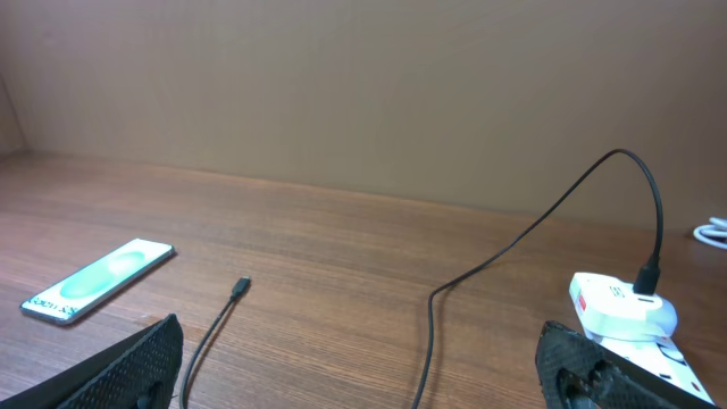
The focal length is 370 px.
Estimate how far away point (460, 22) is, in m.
0.515
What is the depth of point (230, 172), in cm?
74.3
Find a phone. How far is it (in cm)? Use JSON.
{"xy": [59, 306], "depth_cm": 36.8}
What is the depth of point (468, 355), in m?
0.332
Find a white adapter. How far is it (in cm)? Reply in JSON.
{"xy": [625, 316], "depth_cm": 30.5}
